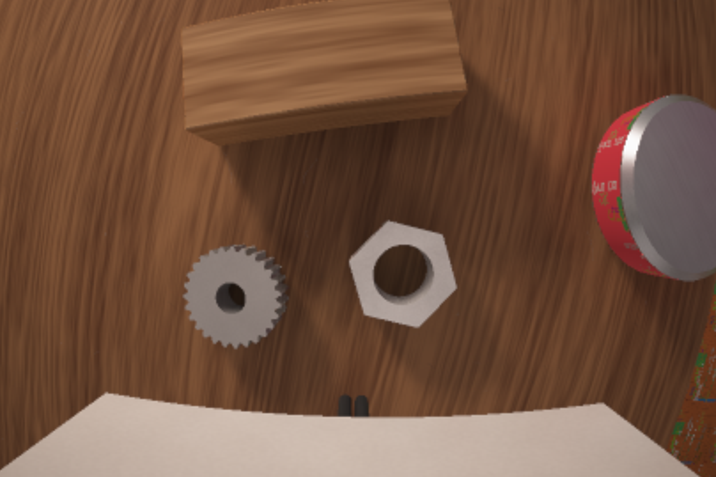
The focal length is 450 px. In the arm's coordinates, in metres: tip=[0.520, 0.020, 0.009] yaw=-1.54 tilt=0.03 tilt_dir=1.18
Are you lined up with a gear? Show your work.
Gear: at (220, 304)
Going straight down, the gripper lands at: (357, 346)
Error right in the image ≈ -0.058 m
Error up in the image ≈ 0.020 m
Image right, in the arm's axes = (cos(yaw), sin(yaw)) = (cos(-1.54), sin(-1.54)) = (0.031, -1.000)
Image up, in the arm's axes = (-sin(yaw), cos(yaw)) = (1.000, 0.031)
Move = error right * image right + error up * image up = -0.058 * (0.031, -1.000) + 0.020 * (1.000, 0.031) = (0.018, 0.059) m
New position = tip + move = (0.520, 0.020) + (0.018, 0.059) = (0.538, 0.079) m
Length of the move = sqrt(0.018^2 + 0.059^2) = 0.062 m
Lined up (within 0.02 m)? 0.062 >= 0.02, so no
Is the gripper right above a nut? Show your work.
Nut: at (404, 304)
Going straight down, the gripper lands at: (357, 346)
Error right in the image ≈ 0.019 m
Error up in the image ≈ 0.023 m
Image right, in the arm's axes = (cos(yaw), sin(yaw)) = (cos(-1.54), sin(-1.54)) = (0.031, -1.000)
Image up, in the arm's axes = (-sin(yaw), cos(yaw)) = (1.000, 0.031)
Move = error right * image right + error up * image up = 0.019 * (0.031, -1.000) + 0.023 * (1.000, 0.031) = (0.024, -0.018) m
New position = tip + move = (0.520, 0.020) + (0.024, -0.018) = (0.544, 0.002) m
Length of the move = sqrt(0.024^2 + (-0.018)^2) = 0.030 m
Lined up (within 0.02 m)? 0.030 >= 0.02, so no
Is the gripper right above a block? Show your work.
Block: at (323, 66)
Going straight down, the gripper lands at: (357, 346)
Error right in the image ≈ -0.015 m
Error up in the image ≈ 0.112 m
Image right, in the arm's axes = (cos(yaw), sin(yaw)) = (cos(-1.54), sin(-1.54)) = (0.031, -1.000)
Image up, in the arm's axes = (-sin(yaw), cos(yaw)) = (1.000, 0.031)
Move = error right * image right + error up * image up = -0.015 * (0.031, -1.000) + 0.112 * (1.000, 0.031) = (0.112, 0.018) m
New position = tip + move = (0.520, 0.020) + (0.112, 0.018) = (0.632, 0.038) m
Length of the move = sqrt(0.112^2 + 0.018^2) = 0.113 m
Lined up (within 0.02 m)? 0.113 >= 0.02, so no
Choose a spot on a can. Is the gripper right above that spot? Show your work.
Can: at (672, 188)
Going straight down, the gripper lands at: (357, 346)
Error right in the image ≈ 0.132 m
Error up in the image ≈ 0.073 m
Image right, in the arm's axes = (cos(yaw), sin(yaw)) = (cos(-1.54), sin(-1.54)) = (0.031, -1.000)
Image up, in the arm's axes = (-sin(yaw), cos(yaw)) = (1.000, 0.031)
Move = error right * image right + error up * image up = 0.132 * (0.031, -1.000) + 0.073 * (1.000, 0.031) = (0.077, -0.130) m
New position = tip + move = (0.520, 0.020) + (0.077, -0.130) = (0.597, -0.110) m
Length of the move = sqrt(0.077^2 + (-0.130)^2) = 0.151 m
Lined up (within 0.02 m)? 0.151 >= 0.02, so no
